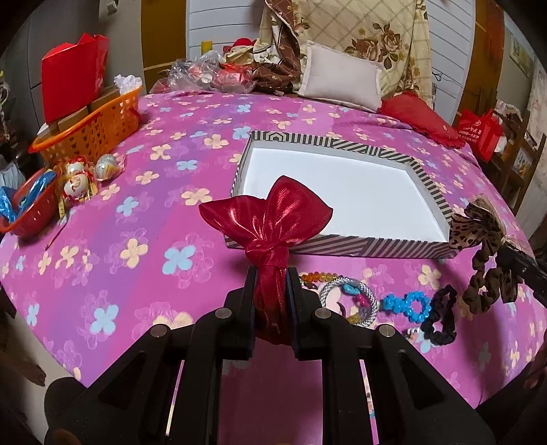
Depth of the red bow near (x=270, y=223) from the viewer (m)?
Roughly 0.125 m
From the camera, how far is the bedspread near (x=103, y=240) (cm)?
Roughly 21.3 cm
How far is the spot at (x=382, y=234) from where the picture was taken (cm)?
Roughly 24.7 cm
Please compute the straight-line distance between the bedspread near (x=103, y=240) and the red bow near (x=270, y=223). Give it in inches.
Roughly 9.4 in
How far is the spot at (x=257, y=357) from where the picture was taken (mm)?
Roughly 150 mm
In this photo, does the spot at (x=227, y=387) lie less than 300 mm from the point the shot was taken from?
Yep
